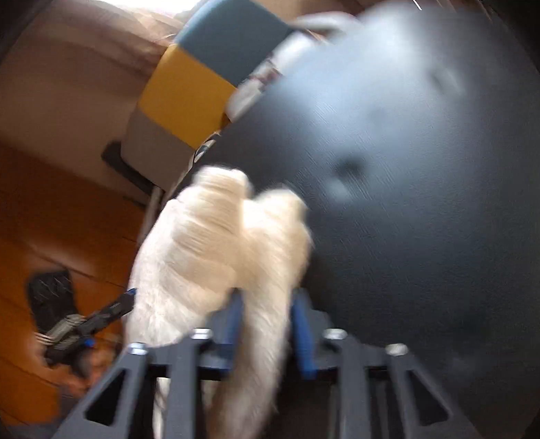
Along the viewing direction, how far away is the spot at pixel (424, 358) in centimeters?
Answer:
8.4 cm
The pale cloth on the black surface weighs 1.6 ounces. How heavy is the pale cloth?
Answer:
1.6 ounces
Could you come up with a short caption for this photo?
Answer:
A gripper reaches toward a cream-coloured cloth at the edge of a black surface.
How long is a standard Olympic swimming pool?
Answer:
50 metres
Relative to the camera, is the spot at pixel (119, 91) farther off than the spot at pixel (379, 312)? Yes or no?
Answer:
yes
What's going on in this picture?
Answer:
A blurry, tilted view shows a dark gripper over a crumpled pale cloth hanging on the edge of a black surface, with another gripper held at the left above an orange-brown floor.
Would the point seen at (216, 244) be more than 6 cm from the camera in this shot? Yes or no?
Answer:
yes
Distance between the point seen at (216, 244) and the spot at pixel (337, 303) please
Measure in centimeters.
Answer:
9.9 cm
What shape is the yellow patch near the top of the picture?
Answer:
Roughly rectangular
